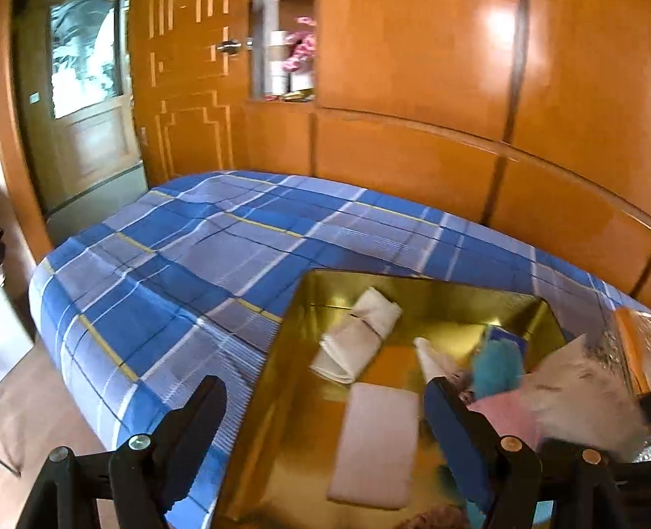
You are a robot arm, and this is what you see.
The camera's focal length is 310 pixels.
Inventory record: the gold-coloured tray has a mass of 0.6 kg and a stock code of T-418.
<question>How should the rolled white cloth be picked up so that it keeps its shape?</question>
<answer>It should be gripped gently around its middle and lifted slowly so that it does not unroll.</answer>
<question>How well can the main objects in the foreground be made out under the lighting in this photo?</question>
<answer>The indoor lighting is adequate, and the main foreground objects can be made out clearly.</answer>
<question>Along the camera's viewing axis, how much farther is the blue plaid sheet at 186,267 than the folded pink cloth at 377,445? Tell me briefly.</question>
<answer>That's about 207 millimeters.</answer>
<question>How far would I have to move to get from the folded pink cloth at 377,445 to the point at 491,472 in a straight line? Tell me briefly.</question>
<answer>The distance is about 152 millimeters.</answer>
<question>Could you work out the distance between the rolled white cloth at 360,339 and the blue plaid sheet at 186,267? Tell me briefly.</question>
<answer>It comes to 267 millimeters.</answer>
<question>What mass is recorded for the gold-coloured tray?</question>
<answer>0.6 kg</answer>
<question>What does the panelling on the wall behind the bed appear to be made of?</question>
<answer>Polished wood</answer>
